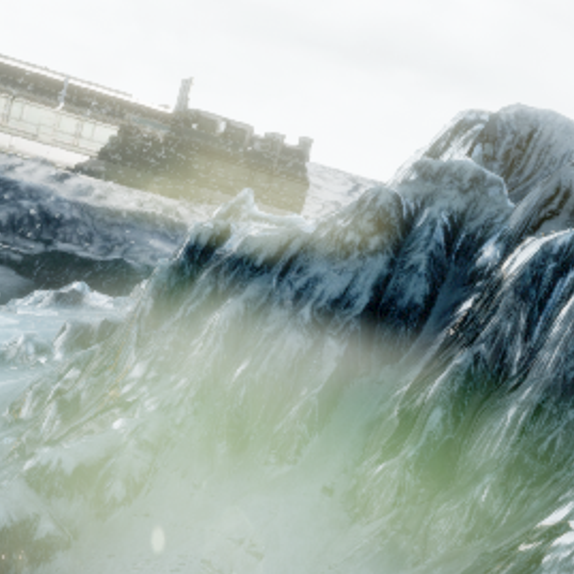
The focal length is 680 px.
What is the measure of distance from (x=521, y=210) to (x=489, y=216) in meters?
0.27

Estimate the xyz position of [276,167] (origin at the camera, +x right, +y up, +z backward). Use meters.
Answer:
(-0.71, 6.91, -39.12)

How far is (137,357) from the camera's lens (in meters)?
5.68

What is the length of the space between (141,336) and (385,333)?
2028 millimetres

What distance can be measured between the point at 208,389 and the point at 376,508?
1.51 m

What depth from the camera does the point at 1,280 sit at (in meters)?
12.8

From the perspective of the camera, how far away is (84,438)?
4835 mm

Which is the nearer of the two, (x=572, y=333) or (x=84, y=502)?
(x=572, y=333)

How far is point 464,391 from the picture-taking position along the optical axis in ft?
14.4

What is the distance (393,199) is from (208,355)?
6.96 ft

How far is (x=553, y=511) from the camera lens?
140 inches

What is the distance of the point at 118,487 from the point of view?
4.54m

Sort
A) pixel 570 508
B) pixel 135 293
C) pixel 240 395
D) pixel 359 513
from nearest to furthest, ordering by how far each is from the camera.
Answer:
pixel 570 508, pixel 359 513, pixel 240 395, pixel 135 293

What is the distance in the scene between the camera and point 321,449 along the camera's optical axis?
4.74 metres

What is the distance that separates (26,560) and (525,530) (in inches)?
116

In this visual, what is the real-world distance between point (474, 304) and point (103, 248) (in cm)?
1594

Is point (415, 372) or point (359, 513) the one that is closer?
point (359, 513)

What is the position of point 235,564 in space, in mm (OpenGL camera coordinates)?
(-318, -1655, -4127)

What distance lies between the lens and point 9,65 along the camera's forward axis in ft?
116

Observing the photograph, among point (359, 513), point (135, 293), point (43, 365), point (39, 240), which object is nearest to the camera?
point (359, 513)

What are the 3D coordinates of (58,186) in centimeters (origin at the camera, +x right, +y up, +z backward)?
(-1056, 463, -3070)

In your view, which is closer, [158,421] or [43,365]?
[158,421]

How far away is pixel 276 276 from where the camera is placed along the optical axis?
567cm
